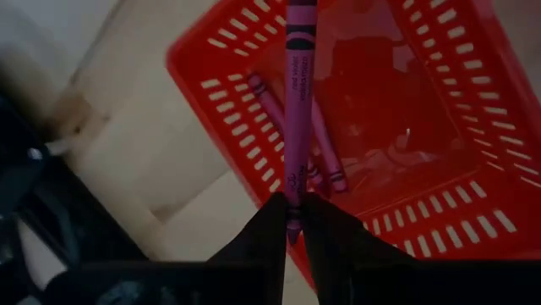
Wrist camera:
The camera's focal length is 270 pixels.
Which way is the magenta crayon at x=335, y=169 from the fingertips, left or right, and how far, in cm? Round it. 3cm to the right, approximately.
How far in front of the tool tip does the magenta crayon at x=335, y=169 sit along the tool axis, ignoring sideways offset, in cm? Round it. 6cm more.
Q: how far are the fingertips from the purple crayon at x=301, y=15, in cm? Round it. 7cm.
